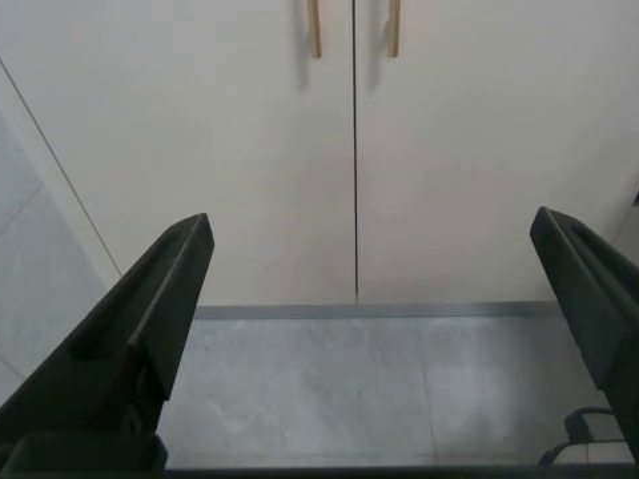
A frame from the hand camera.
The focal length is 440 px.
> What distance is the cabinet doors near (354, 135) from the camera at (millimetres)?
~531 mm.
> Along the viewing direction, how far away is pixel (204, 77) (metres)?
~0.486 m.
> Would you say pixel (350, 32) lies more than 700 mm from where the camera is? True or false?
False.
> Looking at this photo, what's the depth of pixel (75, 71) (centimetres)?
~48.5 cm.
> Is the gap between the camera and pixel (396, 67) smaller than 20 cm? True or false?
False.
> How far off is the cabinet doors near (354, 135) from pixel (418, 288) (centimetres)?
~31.6 cm.
